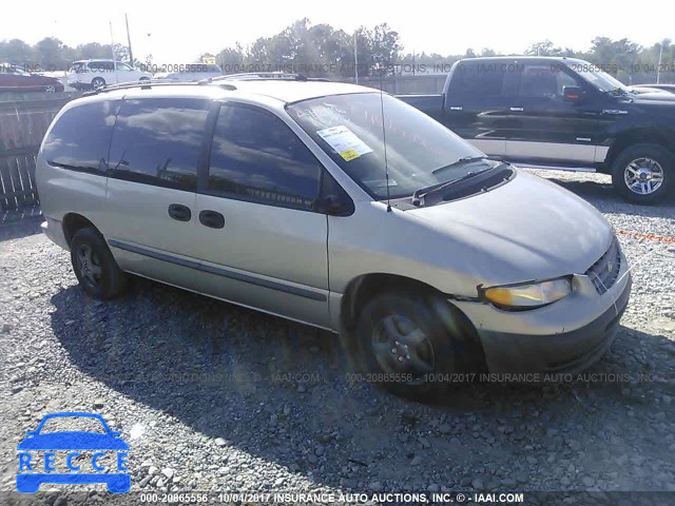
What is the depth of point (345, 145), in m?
3.538
